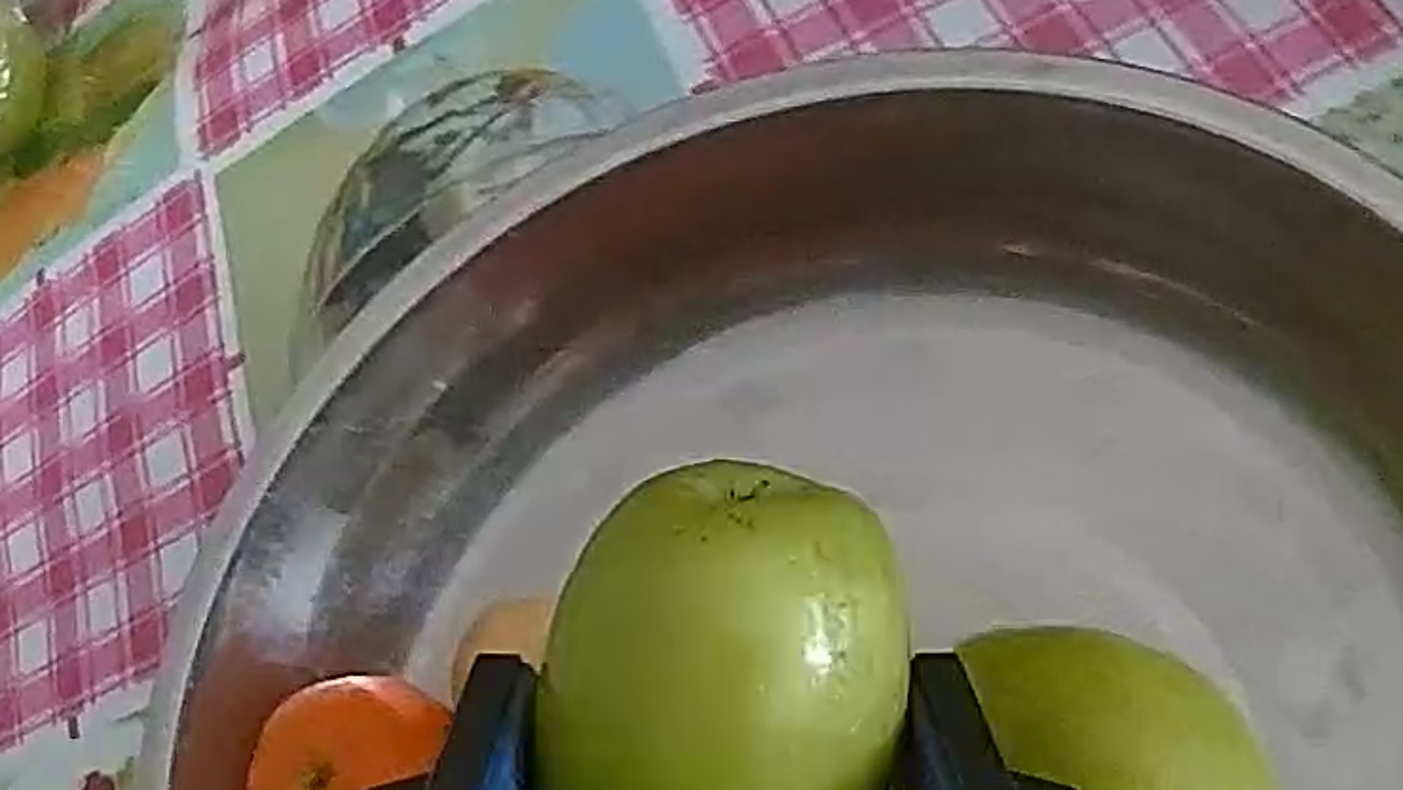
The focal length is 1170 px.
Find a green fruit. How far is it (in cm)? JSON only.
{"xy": [726, 663], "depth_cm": 9.8}
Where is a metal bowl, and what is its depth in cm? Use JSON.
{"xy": [1138, 356], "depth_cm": 17.1}
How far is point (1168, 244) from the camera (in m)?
0.165
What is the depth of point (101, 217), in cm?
28.1
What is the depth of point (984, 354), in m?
0.182
